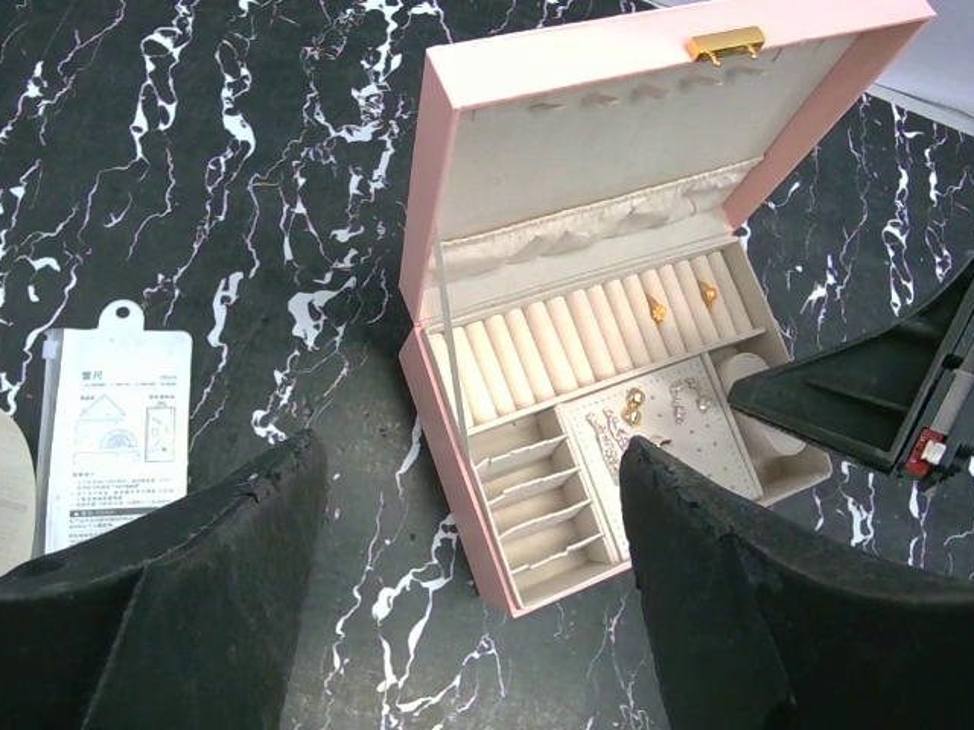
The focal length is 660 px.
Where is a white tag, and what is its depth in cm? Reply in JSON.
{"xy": [119, 368], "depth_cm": 40.0}
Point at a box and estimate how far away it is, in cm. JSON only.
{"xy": [615, 130], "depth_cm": 30.4}
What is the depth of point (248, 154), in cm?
44.9
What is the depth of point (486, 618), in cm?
43.0
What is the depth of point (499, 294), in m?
0.390
